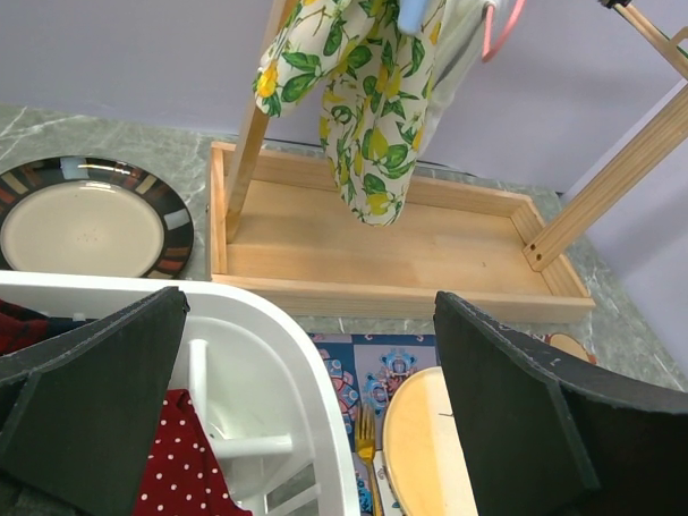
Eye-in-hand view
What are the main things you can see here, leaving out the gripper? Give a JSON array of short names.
["plate with dark patterned rim", "white basket", "red polka-dot cloth", "wooden rack", "lemon-print cloth item", "gold fork", "blue patterned placemat", "round yellow and cream item"]
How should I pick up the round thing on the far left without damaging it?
Grip it gently by its rim and keep it level, since it may be breakable.
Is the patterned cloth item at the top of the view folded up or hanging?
hanging
how far to the white basket at pixel x=294, y=369 from the fingertips
Around 19.1 cm.
